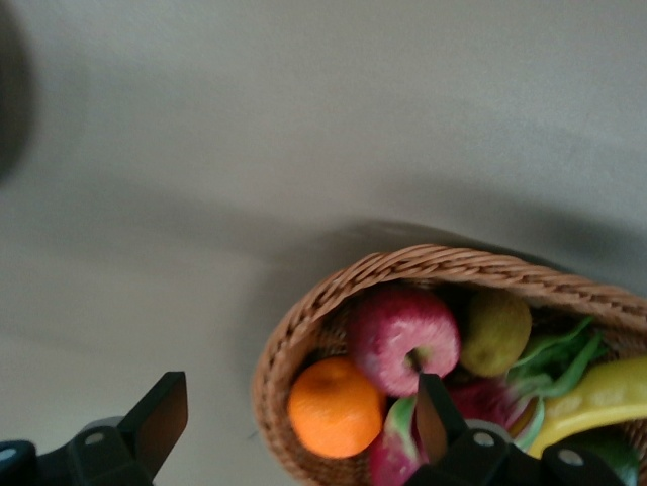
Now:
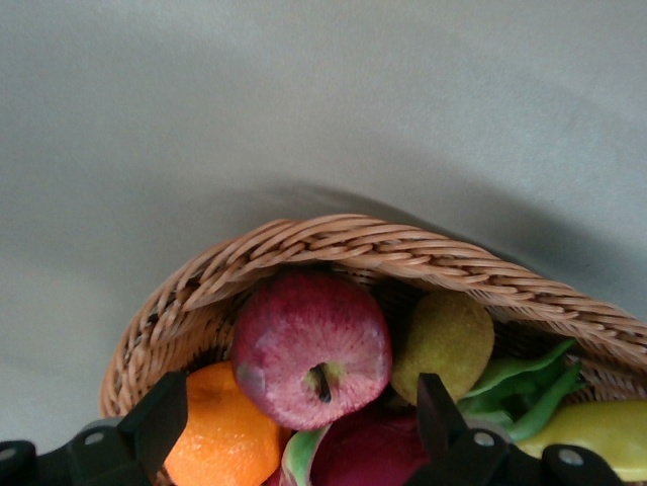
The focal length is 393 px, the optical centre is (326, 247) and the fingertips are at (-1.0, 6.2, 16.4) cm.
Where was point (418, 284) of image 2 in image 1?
[468, 285]
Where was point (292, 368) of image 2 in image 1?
[396, 353]
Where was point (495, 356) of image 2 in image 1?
[534, 334]
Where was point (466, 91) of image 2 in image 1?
[489, 141]
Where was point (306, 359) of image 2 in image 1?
[405, 347]
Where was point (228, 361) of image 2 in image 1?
[334, 357]
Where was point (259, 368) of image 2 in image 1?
[374, 355]
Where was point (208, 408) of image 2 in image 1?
[328, 391]
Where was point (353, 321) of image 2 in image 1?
[433, 317]
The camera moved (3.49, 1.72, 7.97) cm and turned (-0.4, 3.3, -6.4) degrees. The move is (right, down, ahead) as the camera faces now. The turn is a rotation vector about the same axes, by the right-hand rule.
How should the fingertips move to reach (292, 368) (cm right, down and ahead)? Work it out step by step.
Same point in image 1: (396, 353)
Lens distortion: small
Without the rotation = (396, 353) rotated by (0.4, -3.3, 6.4) degrees = (361, 355)
Parallax in x = 361 − 292 = 69 px
Pixels from centre = 361 − 326 = 35 px
Depth = (focal length × move right − pixels from centre × move ahead) ÷ parallax = (393 × 3.49 − 35 × 7.97) ÷ 69 = (1371.57 − 278.95) ÷ 69 = 1092.62 ÷ 69 = 15.8 cm
Right of the camera = (x − centre x) × depth ÷ focal length = (292 − 326) × 15.8 ÷ 393 = -1.4 cm
Down from the camera = (y − centre y) × depth ÷ focal length = (368 − 247) × 15.8 ÷ 393 = 4.9 cm
Offset = (right, down, depth) − fingertips = (-1.4, 4.9, 15.8) − (-1.0, 6.2, 16.4) = (-0.4, -1.3, -0.6) cm
Between the fingers? maybe
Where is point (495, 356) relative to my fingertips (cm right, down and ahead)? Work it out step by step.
Same point in image 1: (534, 334)
Lens distortion: small
Without the rotation = (534, 334) rotated by (0.4, -3.3, 6.4) degrees = (495, 350)
Parallax in y = 350 − 356 = -6 px, too small to triangulate
Depth by eye ≈ 23.8 cm
Right of the camera = (x − centre x) × depth ÷ focal length = (495 − 326) × 23.8 ÷ 393 = 10.2 cm
Down from the camera = (y − centre y) × depth ÷ focal length = (356 − 247) × 23.8 ÷ 393 = 6.6 cm
Offset = (right, down, depth) − fingertips = (10.2, 6.6, 23.8) − (-1.0, 6.2, 16.4) = (11.2, 0.4, 7.4) cm
Between the fingers? no
